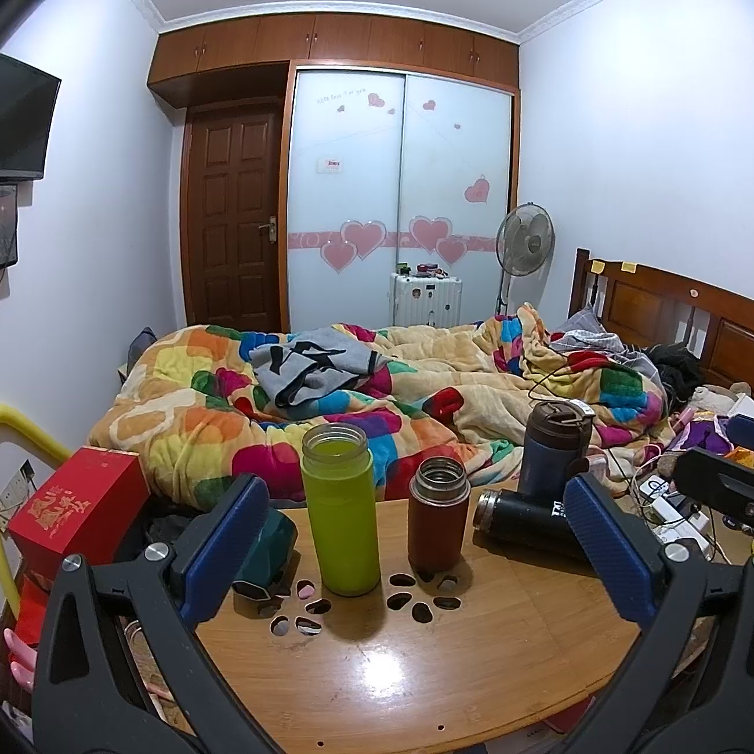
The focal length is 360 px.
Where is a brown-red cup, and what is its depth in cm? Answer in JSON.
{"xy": [439, 515], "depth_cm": 32.2}
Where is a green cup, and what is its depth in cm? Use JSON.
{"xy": [340, 511], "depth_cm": 27.7}
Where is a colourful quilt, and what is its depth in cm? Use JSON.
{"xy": [417, 395], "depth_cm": 91.1}
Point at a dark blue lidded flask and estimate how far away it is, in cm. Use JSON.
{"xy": [554, 444], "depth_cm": 38.5}
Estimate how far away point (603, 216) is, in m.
1.515
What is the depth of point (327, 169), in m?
1.914
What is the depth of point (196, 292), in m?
2.462
